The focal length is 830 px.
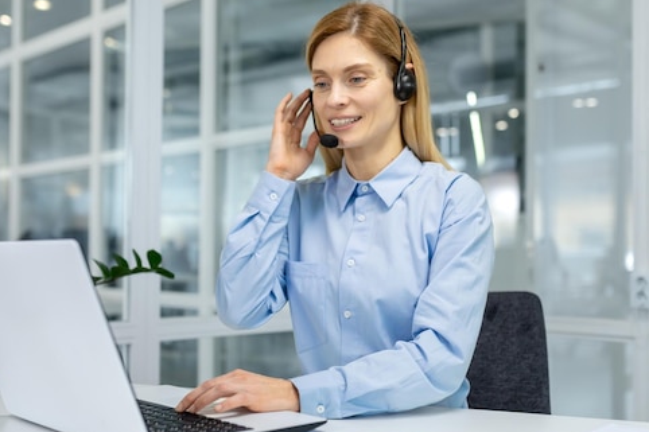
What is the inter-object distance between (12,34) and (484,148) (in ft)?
6.29

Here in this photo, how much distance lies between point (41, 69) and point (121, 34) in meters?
0.31

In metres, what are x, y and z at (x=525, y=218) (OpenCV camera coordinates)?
(0.82, 0.01, 3.40)

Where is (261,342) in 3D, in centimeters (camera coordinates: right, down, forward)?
(-25, 51, 333)

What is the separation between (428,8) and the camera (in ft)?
12.3

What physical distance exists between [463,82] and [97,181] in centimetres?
165

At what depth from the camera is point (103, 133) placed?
2.83 m

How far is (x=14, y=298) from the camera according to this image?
3.54 ft

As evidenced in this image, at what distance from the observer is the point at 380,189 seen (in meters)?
1.69

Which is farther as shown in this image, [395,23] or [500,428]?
[395,23]

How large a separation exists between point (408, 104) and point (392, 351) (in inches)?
23.2

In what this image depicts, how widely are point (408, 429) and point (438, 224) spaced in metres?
0.51

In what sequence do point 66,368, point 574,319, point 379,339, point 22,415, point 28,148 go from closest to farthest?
point 66,368
point 22,415
point 379,339
point 28,148
point 574,319

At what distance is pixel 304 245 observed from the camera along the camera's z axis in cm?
175

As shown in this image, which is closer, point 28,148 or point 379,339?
point 379,339

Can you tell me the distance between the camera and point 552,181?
131 inches

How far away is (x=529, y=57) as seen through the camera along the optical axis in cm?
342

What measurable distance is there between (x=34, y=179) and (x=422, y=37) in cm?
189

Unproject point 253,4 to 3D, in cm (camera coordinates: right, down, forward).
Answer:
(-29, -86, 341)

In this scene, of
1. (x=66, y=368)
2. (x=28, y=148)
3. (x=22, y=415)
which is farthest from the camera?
(x=28, y=148)

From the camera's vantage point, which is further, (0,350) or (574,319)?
(574,319)

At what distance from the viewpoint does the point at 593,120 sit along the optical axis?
3.19m

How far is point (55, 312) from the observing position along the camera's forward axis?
997 mm
